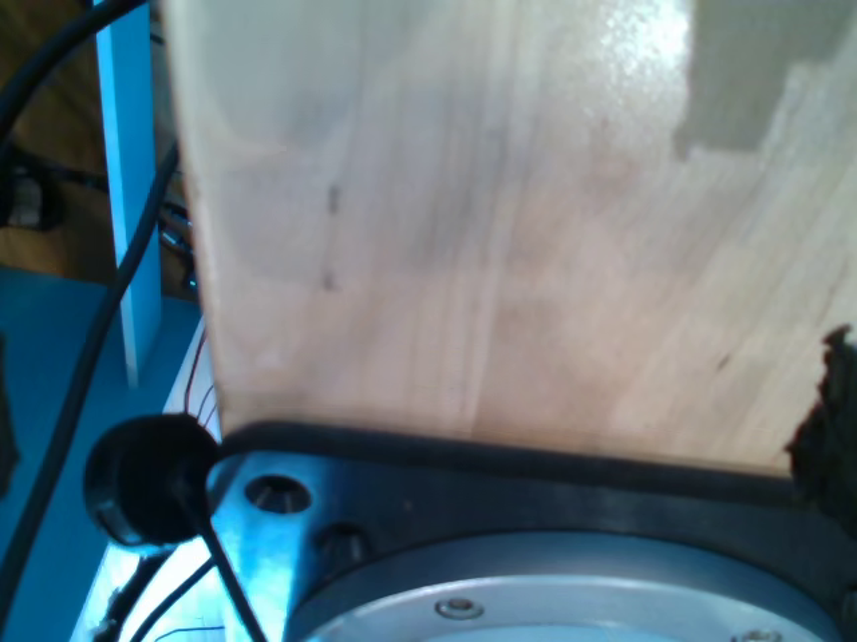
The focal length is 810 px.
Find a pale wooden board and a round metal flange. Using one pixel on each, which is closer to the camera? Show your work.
Pale wooden board: at (542, 224), depth ~ 10.8 cm
Round metal flange: at (549, 587), depth ~ 13.8 cm
Comparison: 10.8 < 13.8
Answer: pale wooden board
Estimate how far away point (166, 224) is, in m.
1.28
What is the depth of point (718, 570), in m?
0.14
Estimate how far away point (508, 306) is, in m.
0.12
